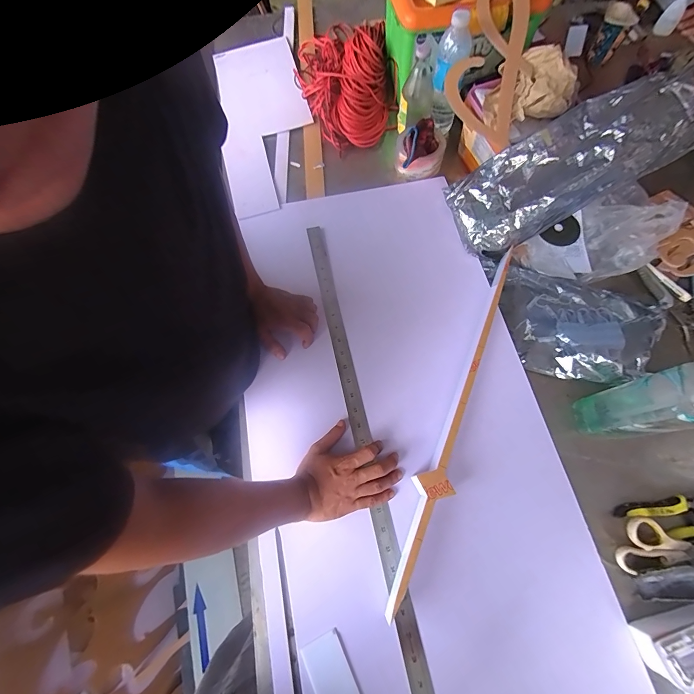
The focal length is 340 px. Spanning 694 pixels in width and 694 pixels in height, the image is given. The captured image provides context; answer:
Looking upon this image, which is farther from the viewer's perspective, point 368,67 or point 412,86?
point 368,67

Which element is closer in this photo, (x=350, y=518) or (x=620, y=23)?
(x=350, y=518)

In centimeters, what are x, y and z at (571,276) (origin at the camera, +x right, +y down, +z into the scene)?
(41.8, -13.1, 63.6)

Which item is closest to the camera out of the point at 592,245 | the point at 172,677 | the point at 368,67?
the point at 592,245

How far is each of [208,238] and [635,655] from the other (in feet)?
2.504

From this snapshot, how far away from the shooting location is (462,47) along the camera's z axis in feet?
2.169

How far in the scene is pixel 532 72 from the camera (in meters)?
0.615

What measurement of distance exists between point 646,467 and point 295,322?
603mm

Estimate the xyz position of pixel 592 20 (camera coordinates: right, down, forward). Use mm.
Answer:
(631, -841, 880)

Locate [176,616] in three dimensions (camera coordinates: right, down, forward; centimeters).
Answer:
(-54.4, 86.3, 109.5)

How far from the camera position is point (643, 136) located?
53.9cm

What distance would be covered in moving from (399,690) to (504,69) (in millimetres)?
1000

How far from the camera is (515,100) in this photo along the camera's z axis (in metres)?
0.623

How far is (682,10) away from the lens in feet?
2.948

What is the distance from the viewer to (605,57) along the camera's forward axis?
85.6 cm

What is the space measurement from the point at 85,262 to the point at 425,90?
2.408ft

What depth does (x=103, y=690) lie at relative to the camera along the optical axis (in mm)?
885

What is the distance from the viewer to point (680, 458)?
1.736 feet

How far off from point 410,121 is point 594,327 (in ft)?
1.841

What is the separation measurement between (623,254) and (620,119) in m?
0.210

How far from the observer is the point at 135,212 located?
0.366m

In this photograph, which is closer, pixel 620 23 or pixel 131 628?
pixel 620 23

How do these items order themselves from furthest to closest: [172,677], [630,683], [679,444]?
[172,677] > [679,444] > [630,683]
